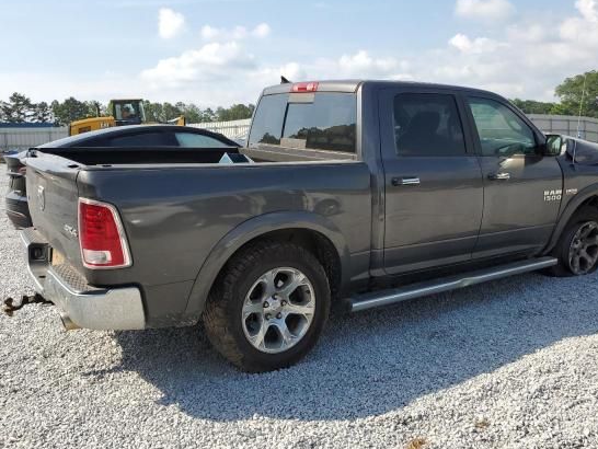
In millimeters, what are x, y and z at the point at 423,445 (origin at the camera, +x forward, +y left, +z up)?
(2619, -621, -1102)

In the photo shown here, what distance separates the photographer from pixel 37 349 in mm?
3820

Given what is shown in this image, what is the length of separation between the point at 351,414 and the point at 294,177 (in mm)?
1464

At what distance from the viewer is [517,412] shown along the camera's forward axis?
2.87 metres

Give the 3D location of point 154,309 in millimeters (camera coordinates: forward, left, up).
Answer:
(3045, 820, -484)

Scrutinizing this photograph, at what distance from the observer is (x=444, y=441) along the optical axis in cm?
264

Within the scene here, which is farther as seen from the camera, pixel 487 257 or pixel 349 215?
pixel 487 257

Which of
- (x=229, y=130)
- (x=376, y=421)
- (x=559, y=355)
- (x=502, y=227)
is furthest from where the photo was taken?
(x=229, y=130)

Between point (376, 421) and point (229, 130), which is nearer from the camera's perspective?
point (376, 421)

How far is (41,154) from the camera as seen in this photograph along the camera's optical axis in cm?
422

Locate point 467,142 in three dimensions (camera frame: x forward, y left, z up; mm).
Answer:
(4308, -1375, 667)

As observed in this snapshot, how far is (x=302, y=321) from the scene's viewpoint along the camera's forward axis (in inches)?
140

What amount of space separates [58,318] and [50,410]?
59.0 inches

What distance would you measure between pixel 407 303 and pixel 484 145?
1.51m

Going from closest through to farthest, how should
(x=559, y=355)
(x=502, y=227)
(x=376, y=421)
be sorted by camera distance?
(x=376, y=421), (x=559, y=355), (x=502, y=227)

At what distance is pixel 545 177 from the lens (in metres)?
4.78

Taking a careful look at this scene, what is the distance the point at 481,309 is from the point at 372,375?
1.57 m

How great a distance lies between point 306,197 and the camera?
135 inches

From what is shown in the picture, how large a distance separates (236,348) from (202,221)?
0.84 meters

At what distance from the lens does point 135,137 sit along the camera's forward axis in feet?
25.3

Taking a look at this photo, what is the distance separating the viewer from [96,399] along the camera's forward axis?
3.15 m

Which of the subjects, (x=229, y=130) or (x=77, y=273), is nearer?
(x=77, y=273)

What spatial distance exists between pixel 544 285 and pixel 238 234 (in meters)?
3.41
